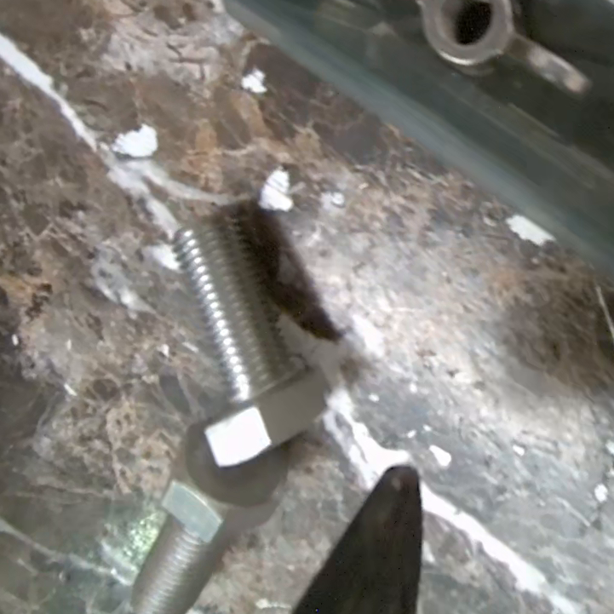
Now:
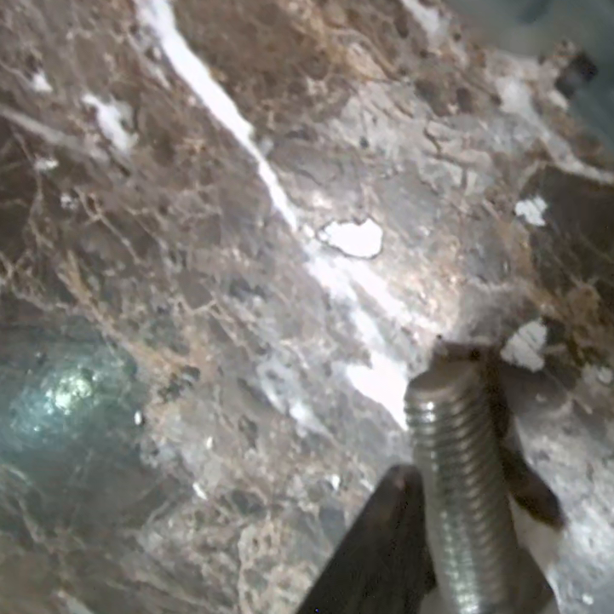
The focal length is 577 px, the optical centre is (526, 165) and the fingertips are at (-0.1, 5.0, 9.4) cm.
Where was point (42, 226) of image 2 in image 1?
out of view
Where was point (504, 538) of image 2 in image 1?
[262, 332]
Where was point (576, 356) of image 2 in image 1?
[313, 189]
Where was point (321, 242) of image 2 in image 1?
[115, 153]
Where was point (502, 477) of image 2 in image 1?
[267, 297]
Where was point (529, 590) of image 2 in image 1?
[294, 371]
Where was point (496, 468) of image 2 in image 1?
[251, 285]
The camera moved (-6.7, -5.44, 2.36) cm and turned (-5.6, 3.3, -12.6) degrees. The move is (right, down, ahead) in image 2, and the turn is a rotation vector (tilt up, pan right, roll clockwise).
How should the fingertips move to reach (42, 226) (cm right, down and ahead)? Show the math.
Same point in image 1: out of view, so can't triangulate
Estimated depth: about 12.1 cm
Right of the camera = (x - centre x) * depth / focal length = (42 - 526) * 12.1 / 577 = -10.1 cm
Down from the camera = (y - centre y) * depth / focal length = (226 - 165) * 12.1 / 577 = 1.3 cm
Offset = (right, down, depth) - fingertips = (-10.1, 1.3, 12.1) - (-0.1, 5.0, 9.4) = (-10.0, -3.7, 2.7) cm
Between the fingers? no
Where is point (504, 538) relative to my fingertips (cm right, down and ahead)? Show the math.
Same point in image 1: (262, 332)
Lens distortion: small
Without the rotation = (262, 332) rotated by (5.6, -3.3, 12.6) degrees = (202, 212)
Disparity in y = 212 - 538 = -326 px
Pixels from centre = 212 - 165 = 47 px
Depth = (focal length * move down - pixels from centre * move ahead) / disparity = (577 * (-5.44) - 47 * 2.36) / (-326) = (-3138.88 - 110.92) / (-326) = -3249.8 / (-326) = 10.0 cm
Right of the camera: about -0.4 cm
Down from the camera: about 6.1 cm
Offset = (right, down, depth) - fingertips = (-0.4, 6.1, 10.0) - (-0.1, 5.0, 9.4) = (-0.3, 1.1, 0.6) cm
Between the fingers? maybe
